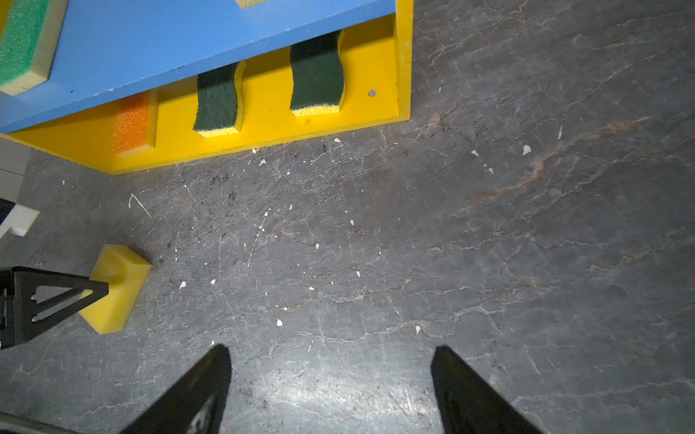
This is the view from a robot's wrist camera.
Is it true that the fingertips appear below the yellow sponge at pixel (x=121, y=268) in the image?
Yes.
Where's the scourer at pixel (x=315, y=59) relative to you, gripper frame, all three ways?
Left 1.8 centimetres, up 11.7 centimetres and forward 30.1 centimetres.
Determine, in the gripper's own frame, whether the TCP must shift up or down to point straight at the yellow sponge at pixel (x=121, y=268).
Down.
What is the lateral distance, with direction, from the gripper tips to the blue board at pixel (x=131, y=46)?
Left 20.0 centimetres.
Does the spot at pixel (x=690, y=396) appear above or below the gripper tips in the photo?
Below.
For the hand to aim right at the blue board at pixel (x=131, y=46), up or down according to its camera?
Up.
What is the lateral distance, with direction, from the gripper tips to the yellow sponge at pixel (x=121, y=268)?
Left 29.7 centimetres.
